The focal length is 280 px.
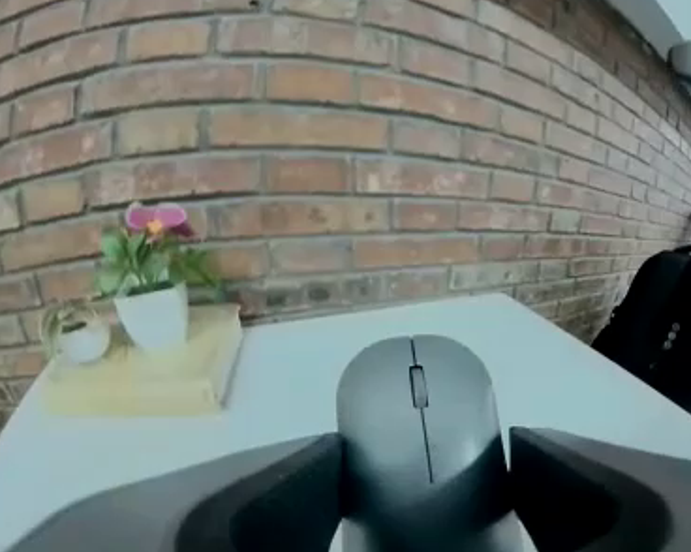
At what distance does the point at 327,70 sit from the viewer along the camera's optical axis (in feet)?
1.107

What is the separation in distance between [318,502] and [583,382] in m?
0.365

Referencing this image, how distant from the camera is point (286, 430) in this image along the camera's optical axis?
25.0 centimetres

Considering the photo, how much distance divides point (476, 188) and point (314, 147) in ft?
0.883

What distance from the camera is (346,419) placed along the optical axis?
0.289 feet

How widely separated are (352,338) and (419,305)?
0.154 meters

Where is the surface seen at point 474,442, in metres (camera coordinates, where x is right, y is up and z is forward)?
(0.037, -0.051, 0.071)

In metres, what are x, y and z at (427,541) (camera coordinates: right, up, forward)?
(0.019, -0.075, 0.058)

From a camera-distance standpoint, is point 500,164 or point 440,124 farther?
point 500,164

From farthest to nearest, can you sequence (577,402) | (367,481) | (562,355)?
(562,355) > (577,402) > (367,481)

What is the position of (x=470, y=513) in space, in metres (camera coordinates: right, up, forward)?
(0.032, -0.069, 0.060)

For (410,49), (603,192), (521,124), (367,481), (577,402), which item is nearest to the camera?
(367,481)

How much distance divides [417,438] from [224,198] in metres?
0.376

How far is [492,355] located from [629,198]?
28.11 inches

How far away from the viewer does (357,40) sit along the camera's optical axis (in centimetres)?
32.9

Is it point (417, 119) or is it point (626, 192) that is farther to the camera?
point (626, 192)

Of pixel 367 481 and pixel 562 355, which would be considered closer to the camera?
pixel 367 481

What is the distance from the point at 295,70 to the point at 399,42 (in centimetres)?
14.8

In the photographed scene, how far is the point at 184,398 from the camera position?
259 millimetres

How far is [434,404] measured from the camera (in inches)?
3.12

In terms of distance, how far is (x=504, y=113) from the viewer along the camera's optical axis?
1.307 feet

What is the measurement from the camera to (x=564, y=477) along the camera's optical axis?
0.149ft

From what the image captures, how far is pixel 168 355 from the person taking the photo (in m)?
0.291
